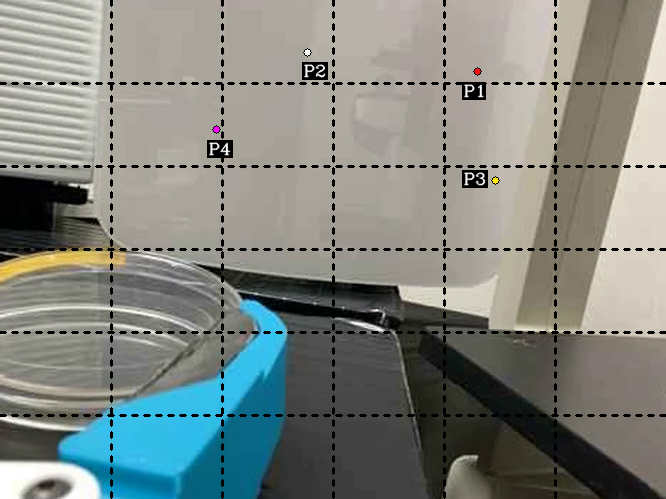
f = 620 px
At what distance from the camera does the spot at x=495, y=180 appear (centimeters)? 31.0 cm
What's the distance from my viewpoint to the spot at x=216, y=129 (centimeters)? 29.3 cm
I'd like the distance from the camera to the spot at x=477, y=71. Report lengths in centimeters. 29.4 cm
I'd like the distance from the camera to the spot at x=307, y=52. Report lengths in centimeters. 28.6 cm
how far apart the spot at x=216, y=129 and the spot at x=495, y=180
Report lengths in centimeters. 13.7 cm
